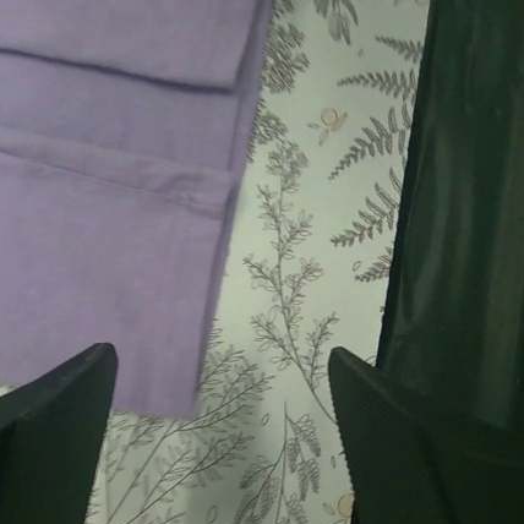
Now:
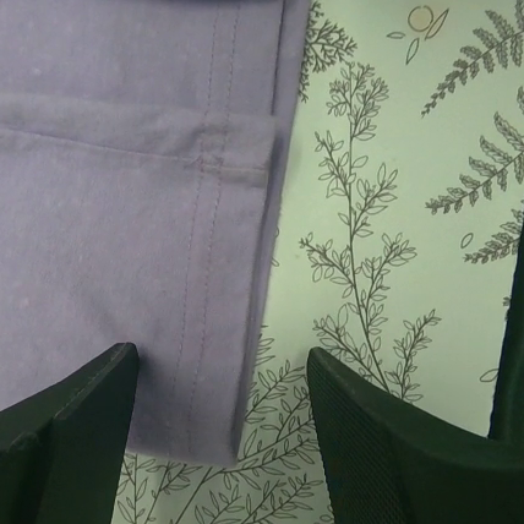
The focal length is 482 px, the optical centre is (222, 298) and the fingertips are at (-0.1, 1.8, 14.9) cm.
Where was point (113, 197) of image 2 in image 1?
[110, 218]
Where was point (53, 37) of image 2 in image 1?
[72, 99]
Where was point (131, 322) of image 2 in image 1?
[116, 310]
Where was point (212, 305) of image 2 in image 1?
[179, 300]
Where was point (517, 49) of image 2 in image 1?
[389, 143]
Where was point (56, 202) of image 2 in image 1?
[66, 218]
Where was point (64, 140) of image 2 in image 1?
[77, 173]
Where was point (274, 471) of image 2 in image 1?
[218, 430]
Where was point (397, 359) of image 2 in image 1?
[308, 347]
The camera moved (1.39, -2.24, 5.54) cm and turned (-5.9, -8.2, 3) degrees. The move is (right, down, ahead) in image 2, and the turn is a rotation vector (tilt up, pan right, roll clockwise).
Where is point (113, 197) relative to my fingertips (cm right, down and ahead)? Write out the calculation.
Same point in image 1: (110, 218)
Lens distortion: small
Corrected for the turn = (110, 218) rotated by (5.9, 8.2, -3) degrees = (174, 173)
Shift in x = 174 - 113 = 61 px
Pixels from centre = 174 - 222 = -48 px
Depth = (focal length * move right - pixels from centre * move ahead) / shift = (482 * 1.39 - (-48) * 5.54) / 61 = (669.98 - (-265.92)) / 61 = 935.9 / 61 = 15.3 cm
Right of the camera = (x - centre x) * depth / focal length = (113 - 222) * 15.3 / 482 = -3.5 cm
Down from the camera = (y - centre y) * depth / focal length = (197 - 298) * 15.3 / 482 = -3.2 cm
Offset = (right, down, depth) - fingertips = (-3.5, -3.2, 15.3) - (-0.1, 1.8, 14.9) = (-3.4, -5.0, 0.4) cm
Between the fingers? no
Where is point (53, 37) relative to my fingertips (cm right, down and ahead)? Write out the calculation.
Same point in image 1: (72, 99)
Lens distortion: small
Corrected for the turn = (72, 99) rotated by (5.9, 8.2, -3) degrees = (128, 53)
Shift in x = 128 - 53 = 75 px
Pixels from centre = 128 - 222 = -94 px
Depth = (focal length * move right - pixels from centre * move ahead) / shift = (482 * 1.39 - (-94) * 5.54) / 75 = (669.98 - (-520.76)) / 75 = 1190.74 / 75 = 15.9 cm
Right of the camera ~ -5.7 cm
Down from the camera ~ -8.7 cm
Offset = (right, down, depth) - fingertips = (-5.7, -8.7, 15.9) - (-0.1, 1.8, 14.9) = (-5.6, -10.5, 1.0) cm
Between the fingers? no
